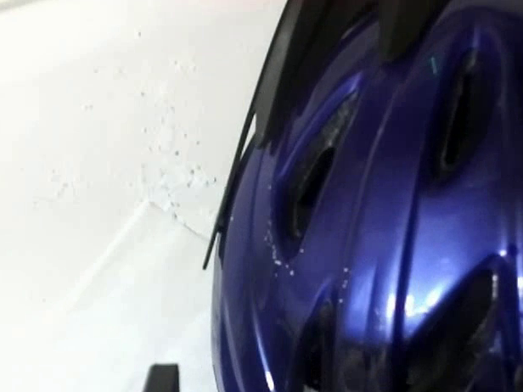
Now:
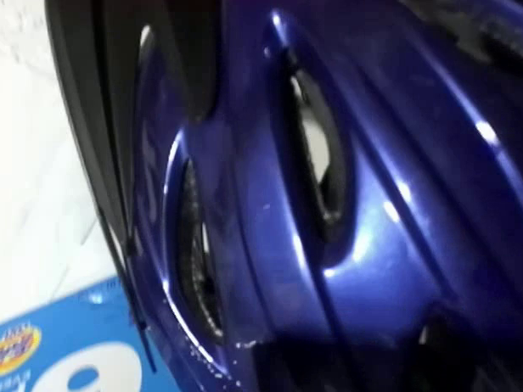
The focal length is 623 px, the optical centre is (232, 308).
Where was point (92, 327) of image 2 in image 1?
out of view
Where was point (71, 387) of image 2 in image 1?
out of view
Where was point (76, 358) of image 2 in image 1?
out of view
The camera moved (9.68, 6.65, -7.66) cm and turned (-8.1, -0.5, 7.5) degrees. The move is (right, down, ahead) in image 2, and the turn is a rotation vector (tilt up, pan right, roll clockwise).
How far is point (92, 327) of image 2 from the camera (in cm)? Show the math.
In image 1: out of view, so can't triangulate
Depth by eye: about 43.3 cm
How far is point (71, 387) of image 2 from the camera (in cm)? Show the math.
In image 1: out of view, so can't triangulate
Depth by eye: about 39.3 cm
